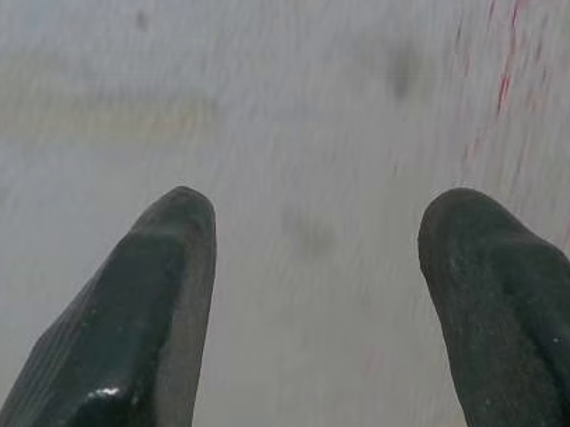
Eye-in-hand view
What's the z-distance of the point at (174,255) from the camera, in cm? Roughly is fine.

roughly 8 centimeters

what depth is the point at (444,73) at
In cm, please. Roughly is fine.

roughly 16 centimeters

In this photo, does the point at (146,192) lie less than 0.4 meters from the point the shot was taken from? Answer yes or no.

yes

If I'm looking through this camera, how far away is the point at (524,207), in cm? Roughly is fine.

roughly 18 centimeters

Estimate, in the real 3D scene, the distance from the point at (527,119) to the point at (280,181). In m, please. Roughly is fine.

roughly 0.08 meters

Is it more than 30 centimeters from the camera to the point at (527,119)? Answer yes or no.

no

